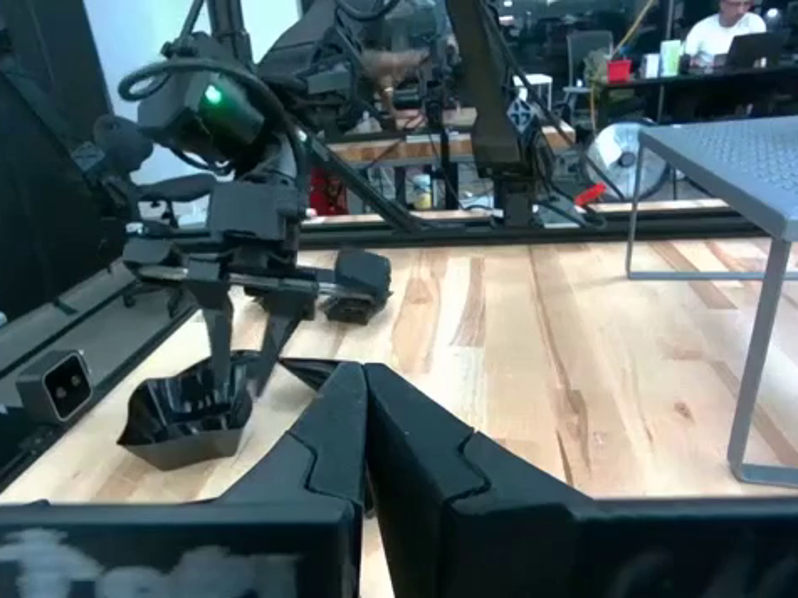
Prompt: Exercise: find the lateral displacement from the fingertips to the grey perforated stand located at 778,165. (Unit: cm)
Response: 26.7 cm right.

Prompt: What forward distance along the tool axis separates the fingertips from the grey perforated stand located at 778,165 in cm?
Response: Approximately 24.3 cm.

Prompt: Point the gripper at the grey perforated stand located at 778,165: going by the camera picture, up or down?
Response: Up.

